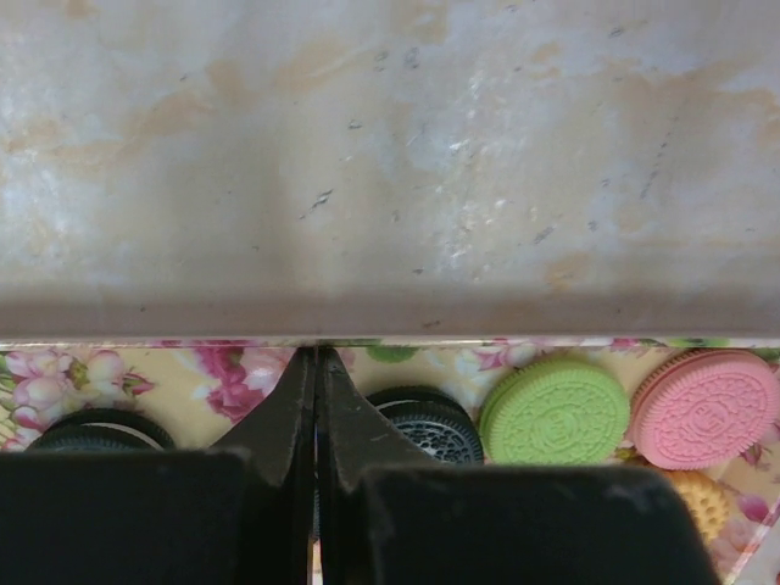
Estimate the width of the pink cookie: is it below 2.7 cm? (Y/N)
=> N
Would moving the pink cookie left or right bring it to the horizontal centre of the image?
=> left
